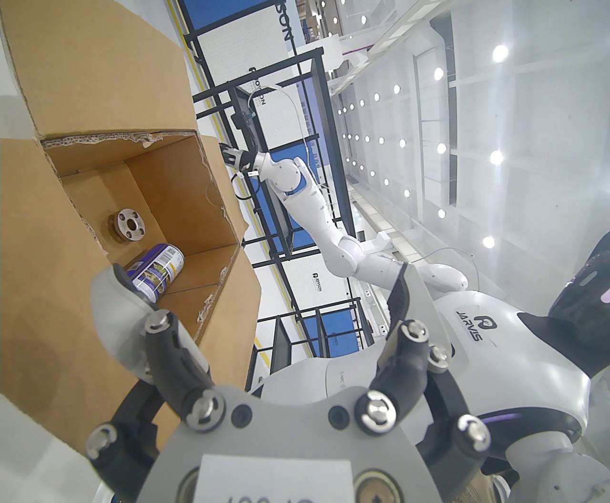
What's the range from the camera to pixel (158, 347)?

Roughly 3.0 inches

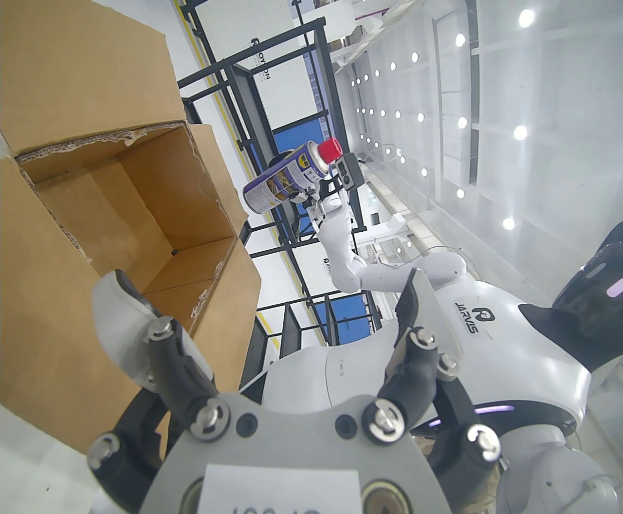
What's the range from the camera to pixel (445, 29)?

Roughly 149.6 inches

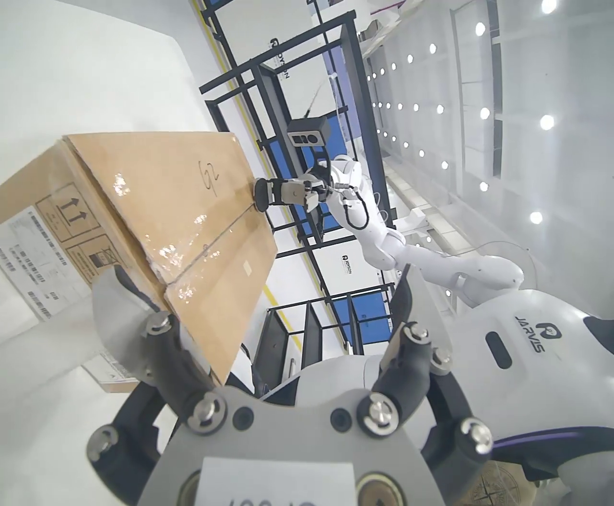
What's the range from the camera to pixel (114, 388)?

Roughly 10.0 inches

